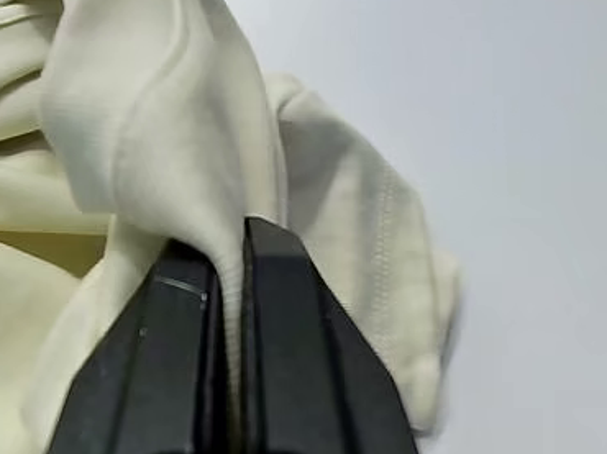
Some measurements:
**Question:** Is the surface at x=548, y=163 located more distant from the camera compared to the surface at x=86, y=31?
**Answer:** Yes.

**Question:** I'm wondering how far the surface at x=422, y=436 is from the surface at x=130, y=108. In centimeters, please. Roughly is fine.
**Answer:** 12 cm.

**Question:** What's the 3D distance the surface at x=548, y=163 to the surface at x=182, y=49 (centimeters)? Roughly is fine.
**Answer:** 16 cm.

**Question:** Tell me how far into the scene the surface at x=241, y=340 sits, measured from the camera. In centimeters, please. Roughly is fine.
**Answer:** 7 cm.

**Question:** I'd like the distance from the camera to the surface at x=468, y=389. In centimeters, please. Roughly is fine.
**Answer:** 15 cm.

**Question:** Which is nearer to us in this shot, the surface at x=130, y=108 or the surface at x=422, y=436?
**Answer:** The surface at x=130, y=108.

